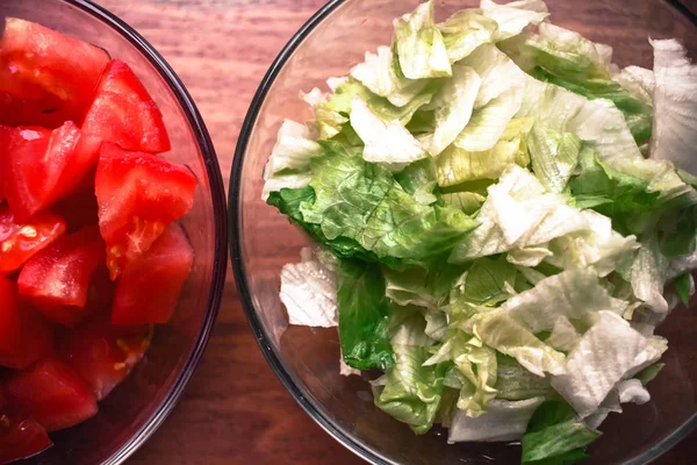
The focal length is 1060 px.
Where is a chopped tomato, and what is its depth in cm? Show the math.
Pixel: (137, 201)
Endpoints: (112, 278), (153, 156)
Size in pixels = sqrt((153 - 112)**2 + (278 - 156)**2) = 129 px
Real size ~ 4.2 cm
Distance from the camera = focal length * real size / size in pixels = 1060 * 4.2 / 129 = 34.5 cm
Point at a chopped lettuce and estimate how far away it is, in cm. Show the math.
Pixel: (376, 208)
Endpoints: (311, 180), (453, 243)
Size in pixels = sqrt((453 - 311)**2 + (243 - 180)**2) = 155 px
Real size ~ 5.0 cm
Distance from the camera = focal length * real size / size in pixels = 1060 * 5.0 / 155 = 34.2 cm
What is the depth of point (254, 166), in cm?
38.4
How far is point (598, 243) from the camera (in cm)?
33.6
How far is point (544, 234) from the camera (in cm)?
33.3
